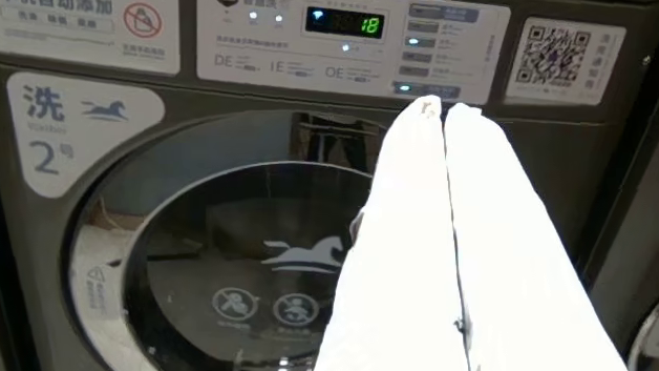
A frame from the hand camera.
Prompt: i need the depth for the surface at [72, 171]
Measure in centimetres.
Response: Roughly 73.5 cm from the viewpoint.

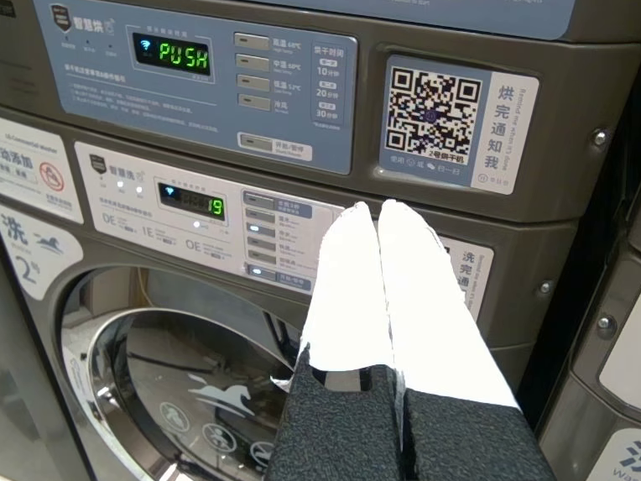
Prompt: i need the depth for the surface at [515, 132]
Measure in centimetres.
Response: Roughly 36.4 cm from the viewpoint.

